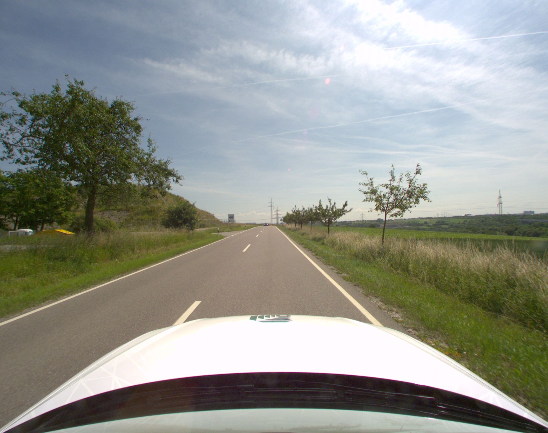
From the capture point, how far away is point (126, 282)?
6629 millimetres

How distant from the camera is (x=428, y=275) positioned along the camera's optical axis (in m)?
7.01

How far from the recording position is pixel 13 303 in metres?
4.83

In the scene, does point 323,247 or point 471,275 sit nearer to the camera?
point 471,275

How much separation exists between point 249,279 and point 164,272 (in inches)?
125

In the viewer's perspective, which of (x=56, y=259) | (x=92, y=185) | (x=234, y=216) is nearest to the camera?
(x=56, y=259)

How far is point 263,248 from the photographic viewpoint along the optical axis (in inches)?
574

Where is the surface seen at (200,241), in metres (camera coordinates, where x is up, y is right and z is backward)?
(-2.12, -6.47, -21.68)

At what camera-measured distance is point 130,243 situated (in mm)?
12262

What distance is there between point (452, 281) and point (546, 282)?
156 centimetres

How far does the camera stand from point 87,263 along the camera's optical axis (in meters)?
9.23

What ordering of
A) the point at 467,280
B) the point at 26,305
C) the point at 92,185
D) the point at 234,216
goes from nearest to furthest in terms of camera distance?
the point at 26,305, the point at 467,280, the point at 92,185, the point at 234,216

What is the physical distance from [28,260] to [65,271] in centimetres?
102

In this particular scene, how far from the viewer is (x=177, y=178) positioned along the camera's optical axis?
14.4 metres

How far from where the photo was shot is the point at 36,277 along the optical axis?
722cm

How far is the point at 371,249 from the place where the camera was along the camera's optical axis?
1150cm

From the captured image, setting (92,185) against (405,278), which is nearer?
(405,278)

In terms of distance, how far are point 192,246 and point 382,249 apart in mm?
11367

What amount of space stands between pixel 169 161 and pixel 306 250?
963cm

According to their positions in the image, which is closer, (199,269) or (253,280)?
(253,280)

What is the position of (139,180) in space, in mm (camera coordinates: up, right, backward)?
(1945, -7346, -13493)

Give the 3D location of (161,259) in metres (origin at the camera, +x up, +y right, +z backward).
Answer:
(-1.86, -4.96, -10.87)

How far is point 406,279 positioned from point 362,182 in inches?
263
